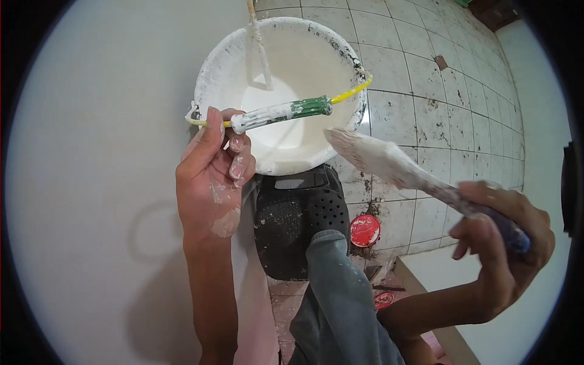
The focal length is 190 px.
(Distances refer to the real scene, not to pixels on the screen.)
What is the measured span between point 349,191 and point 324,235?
0.563m

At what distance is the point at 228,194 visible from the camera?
17.8 cm

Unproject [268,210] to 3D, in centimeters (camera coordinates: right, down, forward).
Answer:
(-6.3, 5.6, 50.3)

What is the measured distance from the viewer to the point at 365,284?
26.7cm

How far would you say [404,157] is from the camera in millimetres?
110

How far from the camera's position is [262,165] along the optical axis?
28.2 centimetres

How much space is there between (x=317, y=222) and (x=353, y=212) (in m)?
0.583

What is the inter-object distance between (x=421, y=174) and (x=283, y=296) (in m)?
1.254

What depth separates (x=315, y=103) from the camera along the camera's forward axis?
124 mm

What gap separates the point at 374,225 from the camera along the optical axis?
3.147 feet

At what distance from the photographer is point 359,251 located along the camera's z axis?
0.987m

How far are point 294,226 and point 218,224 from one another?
1.216 feet

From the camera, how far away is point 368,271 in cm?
104.8

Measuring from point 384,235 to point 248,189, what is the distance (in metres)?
0.817

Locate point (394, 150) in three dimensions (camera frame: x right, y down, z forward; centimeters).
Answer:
(7.0, -2.6, 11.2)

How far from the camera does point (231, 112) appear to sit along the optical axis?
0.140 m

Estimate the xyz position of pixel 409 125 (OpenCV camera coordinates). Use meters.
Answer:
(0.671, -0.367, 0.872)

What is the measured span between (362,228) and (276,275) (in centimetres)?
61.2
